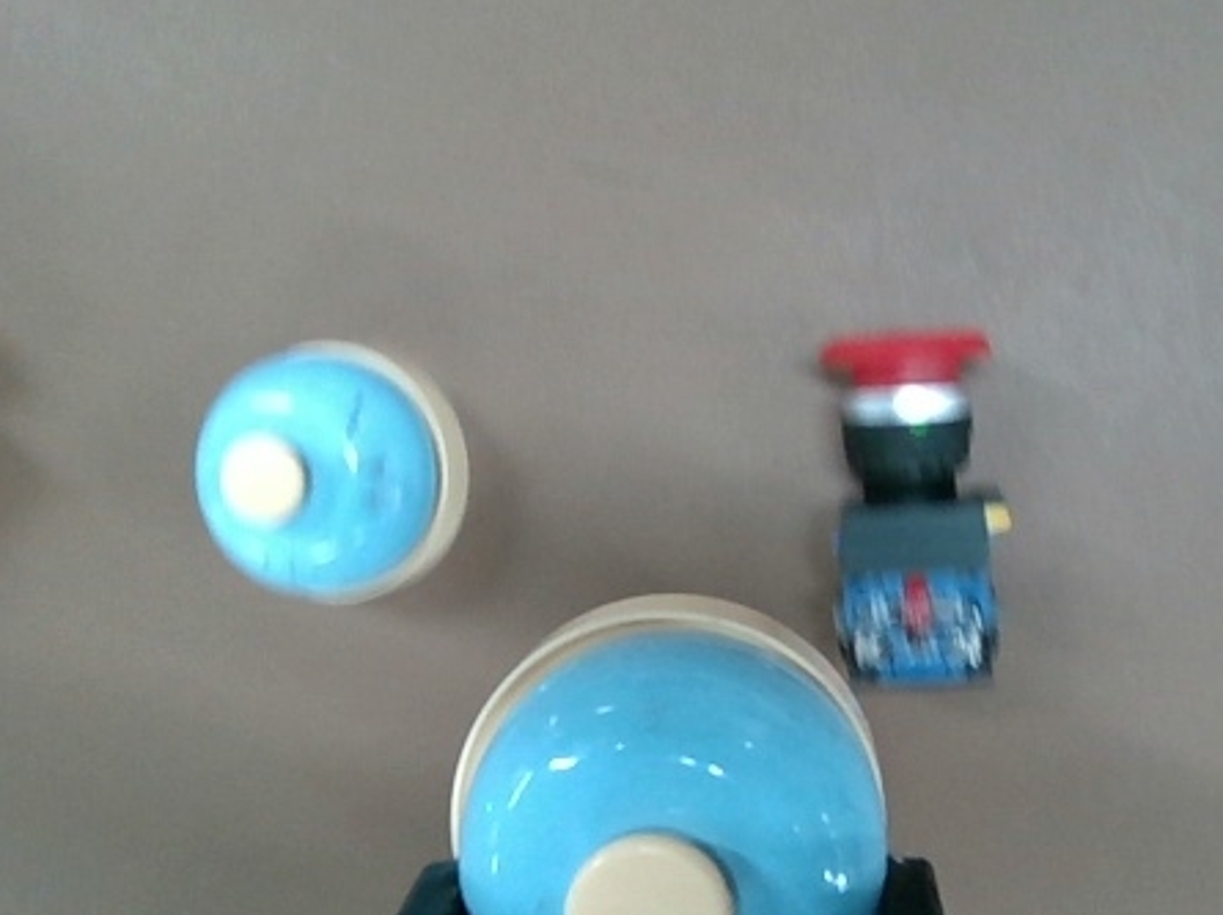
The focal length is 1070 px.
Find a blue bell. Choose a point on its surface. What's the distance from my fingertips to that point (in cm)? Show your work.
Where the fingertips would meet: at (675, 907), depth ≈ 16.4 cm
Blue bell: at (666, 869), depth ≈ 12.0 cm
Ahead = object depth - fingertip depth = 12.0 - 16.4 = -4.4 cm
Right of the fingertips ≈ 0.2 cm
Down from the fingertips ≈ -2.0 cm
Distance = sqrt(ahead^2 + right^2 + down^2) = sqrt((-4.4)^2 + 0.2^2 + (-2.0)^2) = 4.8 cm
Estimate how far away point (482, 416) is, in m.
0.27
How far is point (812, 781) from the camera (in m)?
0.13
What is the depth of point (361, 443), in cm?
24.2
